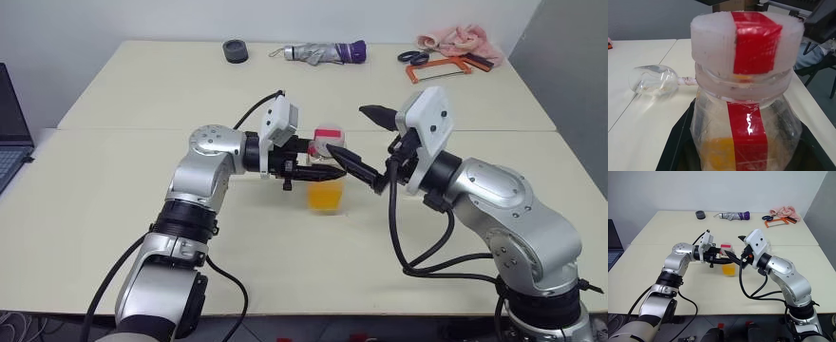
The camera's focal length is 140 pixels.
The camera's distance to the spot at pixel (673, 42) comes out to 0.560 m.
Checking the spot at pixel (620, 98) against the spot at pixel (612, 124), the one with less depth is the spot at pixel (612, 124).
The spot at pixel (646, 75) lies at roughly 0.270 m from the camera.
